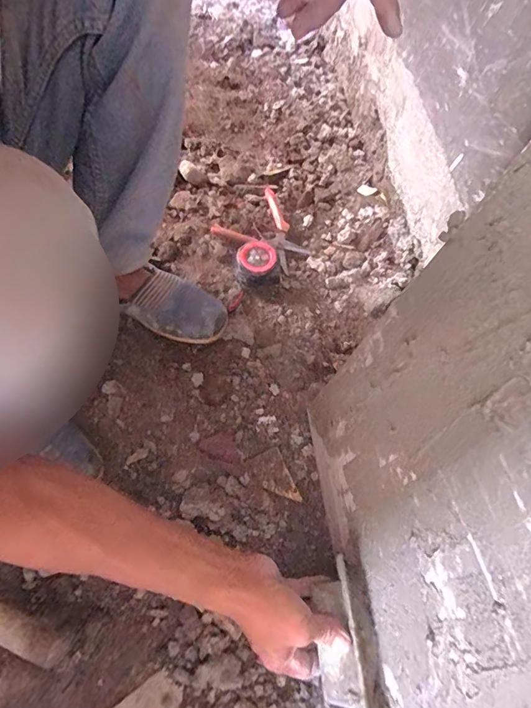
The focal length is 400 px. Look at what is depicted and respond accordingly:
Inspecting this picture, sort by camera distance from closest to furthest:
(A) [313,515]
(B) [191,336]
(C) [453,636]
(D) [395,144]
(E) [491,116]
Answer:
1. (C) [453,636]
2. (E) [491,116]
3. (A) [313,515]
4. (B) [191,336]
5. (D) [395,144]

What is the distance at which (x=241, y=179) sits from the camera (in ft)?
2.598

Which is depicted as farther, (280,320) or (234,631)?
(280,320)

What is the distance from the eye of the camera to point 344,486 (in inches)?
17.84

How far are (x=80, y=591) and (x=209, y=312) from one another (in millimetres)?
366

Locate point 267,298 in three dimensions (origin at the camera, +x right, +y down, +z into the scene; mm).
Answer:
(3, -90, 656)

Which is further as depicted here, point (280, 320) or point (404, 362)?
point (280, 320)

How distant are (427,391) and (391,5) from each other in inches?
10.96

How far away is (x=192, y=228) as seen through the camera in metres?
0.712

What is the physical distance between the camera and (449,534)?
0.297 m

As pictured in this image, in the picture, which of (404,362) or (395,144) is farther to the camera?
(395,144)

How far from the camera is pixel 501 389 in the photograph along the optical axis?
25.9 centimetres

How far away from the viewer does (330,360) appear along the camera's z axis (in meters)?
0.610

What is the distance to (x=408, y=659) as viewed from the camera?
0.331 m

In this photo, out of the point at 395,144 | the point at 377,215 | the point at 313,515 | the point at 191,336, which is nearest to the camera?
the point at 313,515

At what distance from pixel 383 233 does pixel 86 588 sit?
0.656m

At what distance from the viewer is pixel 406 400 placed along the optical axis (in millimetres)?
354

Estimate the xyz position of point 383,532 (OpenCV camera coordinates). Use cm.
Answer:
(10.9, 16.4, 37.3)

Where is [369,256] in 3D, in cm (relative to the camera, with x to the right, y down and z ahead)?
(17.6, -16.5, 68.7)

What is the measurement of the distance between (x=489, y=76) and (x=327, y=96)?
0.606 meters

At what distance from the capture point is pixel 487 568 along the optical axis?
265 mm

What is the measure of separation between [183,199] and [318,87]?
48.5cm

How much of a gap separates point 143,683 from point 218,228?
0.612 m
